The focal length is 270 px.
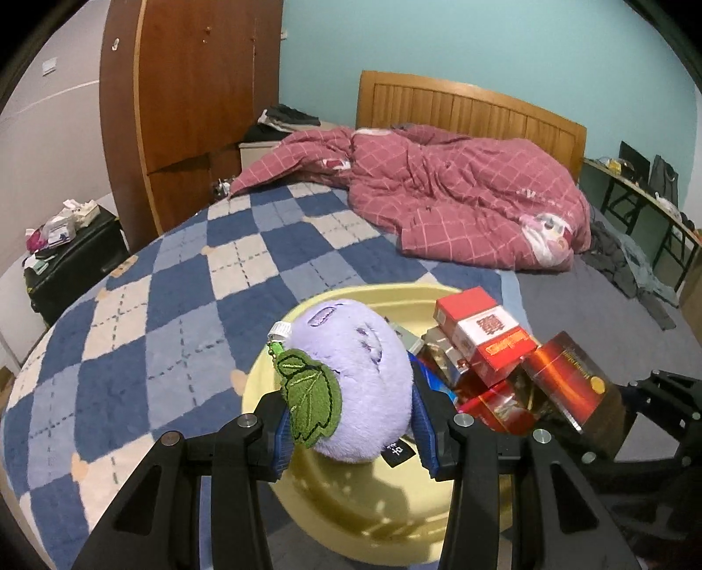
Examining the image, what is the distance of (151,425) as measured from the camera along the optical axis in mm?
184

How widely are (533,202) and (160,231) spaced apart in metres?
1.357

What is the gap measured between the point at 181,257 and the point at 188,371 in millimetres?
242

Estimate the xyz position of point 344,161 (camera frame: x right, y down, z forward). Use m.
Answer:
(-0.023, -0.361, 0.631)

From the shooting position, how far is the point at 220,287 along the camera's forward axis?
345 millimetres

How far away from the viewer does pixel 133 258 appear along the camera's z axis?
38.4 cm

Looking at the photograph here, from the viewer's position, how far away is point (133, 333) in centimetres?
25.9

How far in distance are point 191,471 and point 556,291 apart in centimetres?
51.2

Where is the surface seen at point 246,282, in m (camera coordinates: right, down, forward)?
(-0.147, -0.029, 0.358)

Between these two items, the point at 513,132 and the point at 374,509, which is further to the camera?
the point at 513,132

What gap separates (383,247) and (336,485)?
366 mm

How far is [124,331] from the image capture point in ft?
0.848

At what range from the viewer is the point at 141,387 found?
0.691 feet

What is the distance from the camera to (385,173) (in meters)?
0.576

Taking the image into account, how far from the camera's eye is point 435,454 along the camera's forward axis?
6.8cm

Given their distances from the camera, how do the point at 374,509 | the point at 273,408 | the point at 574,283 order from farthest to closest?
the point at 574,283, the point at 374,509, the point at 273,408

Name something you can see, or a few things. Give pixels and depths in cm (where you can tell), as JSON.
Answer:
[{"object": "wardrobe", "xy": [189, 88]}, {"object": "bed", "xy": [145, 316], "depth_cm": 28.5}]

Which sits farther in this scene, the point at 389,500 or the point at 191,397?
the point at 191,397
